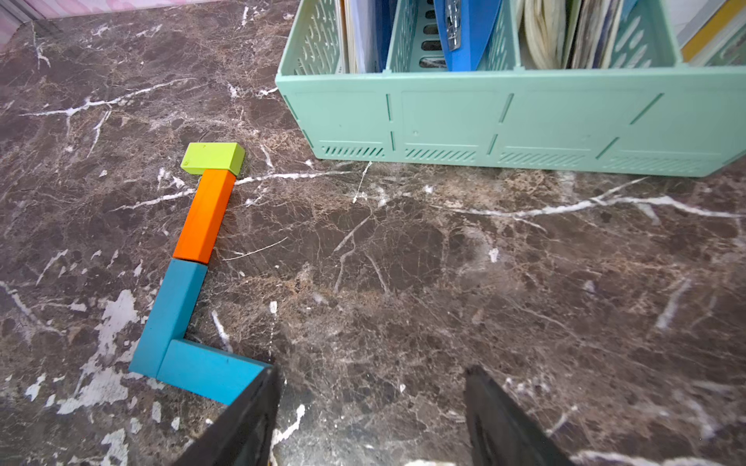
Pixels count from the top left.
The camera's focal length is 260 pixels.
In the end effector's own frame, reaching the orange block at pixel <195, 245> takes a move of 16 cm to the left, 3 cm down and 15 cm forward.
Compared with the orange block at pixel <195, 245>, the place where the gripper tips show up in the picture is lower.
